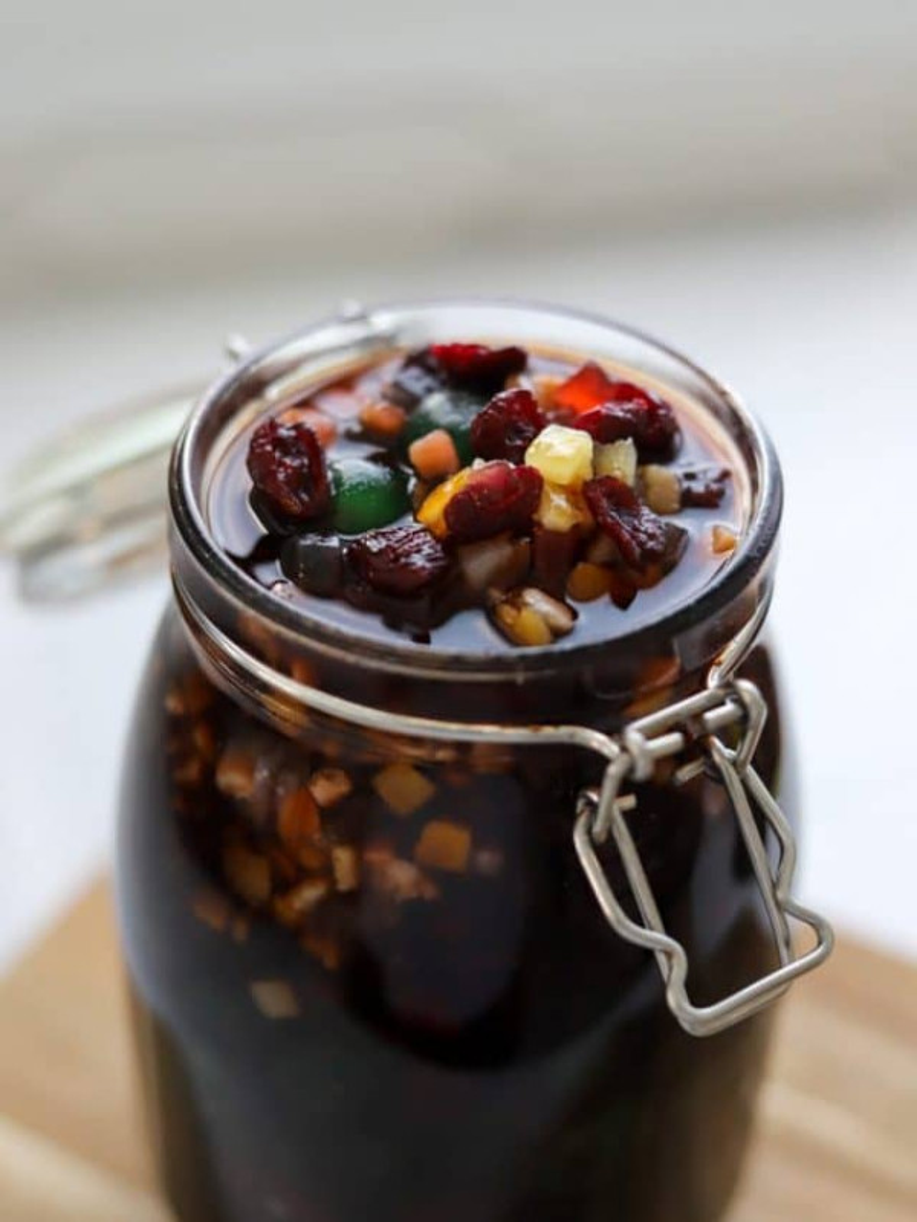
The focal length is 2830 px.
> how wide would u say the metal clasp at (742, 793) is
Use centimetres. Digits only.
3.1
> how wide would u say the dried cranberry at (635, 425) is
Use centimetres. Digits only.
1.1
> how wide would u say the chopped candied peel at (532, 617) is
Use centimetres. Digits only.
0.9
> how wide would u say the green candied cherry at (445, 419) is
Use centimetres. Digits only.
1.2
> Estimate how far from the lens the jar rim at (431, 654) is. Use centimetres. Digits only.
41.0
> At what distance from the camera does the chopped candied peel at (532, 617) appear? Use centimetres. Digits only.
42.4
